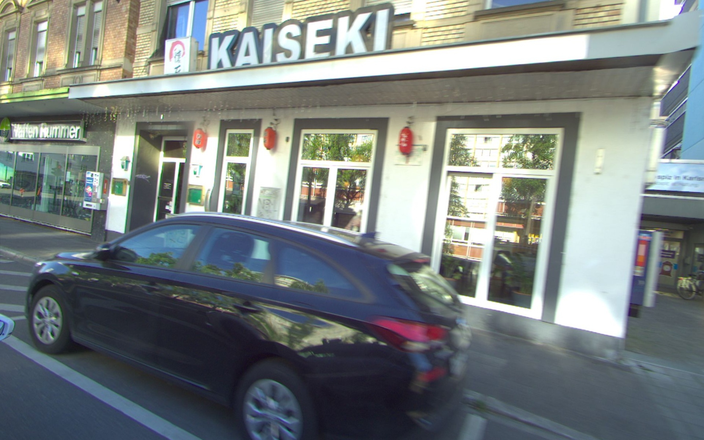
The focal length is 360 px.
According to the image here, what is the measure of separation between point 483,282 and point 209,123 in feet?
23.5

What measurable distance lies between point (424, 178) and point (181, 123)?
650cm

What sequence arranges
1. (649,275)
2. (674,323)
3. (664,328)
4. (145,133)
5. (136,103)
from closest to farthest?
(649,275) → (664,328) → (674,323) → (136,103) → (145,133)

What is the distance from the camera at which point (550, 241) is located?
214 inches

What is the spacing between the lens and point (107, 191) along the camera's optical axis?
1040cm

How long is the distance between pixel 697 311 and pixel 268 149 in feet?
40.4

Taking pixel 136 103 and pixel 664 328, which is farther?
pixel 136 103

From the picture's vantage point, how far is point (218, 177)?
854 centimetres

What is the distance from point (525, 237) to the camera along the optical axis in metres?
10.1

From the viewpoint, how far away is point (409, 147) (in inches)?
250

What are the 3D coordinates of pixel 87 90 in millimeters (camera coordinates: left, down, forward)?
(6527, -3306, 8887)

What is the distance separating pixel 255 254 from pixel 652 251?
542 cm

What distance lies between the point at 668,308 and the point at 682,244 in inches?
397

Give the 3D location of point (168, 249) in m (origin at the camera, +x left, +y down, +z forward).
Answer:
(1.46, 0.15, 2.85)

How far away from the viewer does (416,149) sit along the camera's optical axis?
6.44 metres

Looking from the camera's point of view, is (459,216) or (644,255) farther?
(459,216)

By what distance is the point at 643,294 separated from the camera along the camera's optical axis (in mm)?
5082

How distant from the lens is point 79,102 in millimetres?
9671

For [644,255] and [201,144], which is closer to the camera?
[644,255]

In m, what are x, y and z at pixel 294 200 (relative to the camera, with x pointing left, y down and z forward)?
(1.23, -0.59, 7.59)

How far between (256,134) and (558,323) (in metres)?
6.78

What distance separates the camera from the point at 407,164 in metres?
6.50

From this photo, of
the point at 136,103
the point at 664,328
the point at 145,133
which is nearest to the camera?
the point at 664,328
